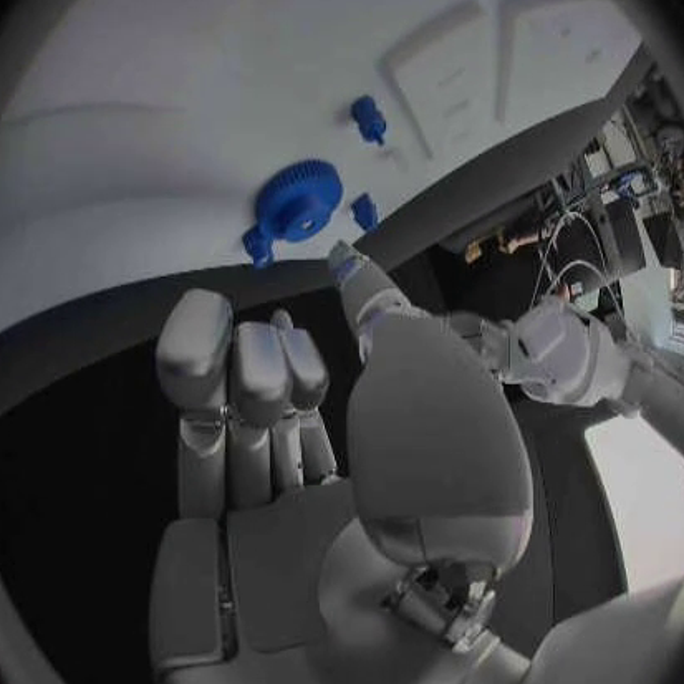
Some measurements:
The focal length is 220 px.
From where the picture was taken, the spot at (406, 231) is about 373 mm away.
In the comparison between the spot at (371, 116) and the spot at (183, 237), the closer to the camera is the spot at (371, 116).
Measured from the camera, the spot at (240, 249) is 163 mm away.
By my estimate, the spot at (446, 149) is 149 mm from the camera.
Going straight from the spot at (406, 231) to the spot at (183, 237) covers 354 mm.
